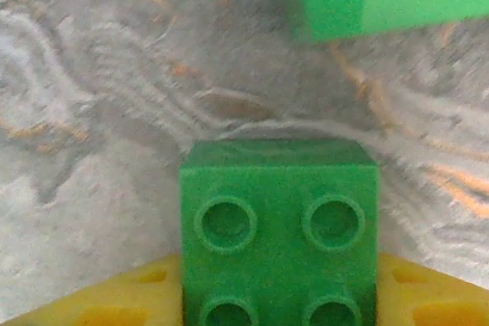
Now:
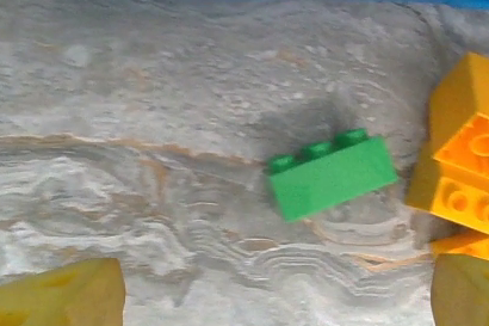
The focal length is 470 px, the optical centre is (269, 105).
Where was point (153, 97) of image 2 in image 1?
out of view
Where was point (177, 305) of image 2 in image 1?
[43, 199]
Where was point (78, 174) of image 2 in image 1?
out of view
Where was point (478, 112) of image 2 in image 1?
out of view
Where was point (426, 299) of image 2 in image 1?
out of view
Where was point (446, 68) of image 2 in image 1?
out of view
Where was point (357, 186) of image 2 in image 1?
out of view
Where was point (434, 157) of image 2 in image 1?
out of view
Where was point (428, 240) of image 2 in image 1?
out of view
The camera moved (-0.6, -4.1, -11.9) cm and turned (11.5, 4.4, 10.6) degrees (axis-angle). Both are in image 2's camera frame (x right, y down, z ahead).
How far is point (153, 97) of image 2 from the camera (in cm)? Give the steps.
Same point in image 1: out of view, so can't triangulate
Depth by eye ≈ 20.8 cm
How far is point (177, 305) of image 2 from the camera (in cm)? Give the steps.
Same point in image 1: (43, 199)
Lens distortion: small
With the camera's turn undone = (43, 199) rotated by (-11.5, -4.4, -10.6) degrees = (11, 358)
Parallax in x = 11 - 177 = -166 px
Pixels from centre = 11 - 269 = -258 px
Depth = (focal length × move right - pixels from centre × move ahead) / parallax = (470 × (-0.6) - (-258) × (-11.9)) / (-166) = (-282 - 3070.2) / (-166) = -3352.2 / (-166) = 20.2 cm
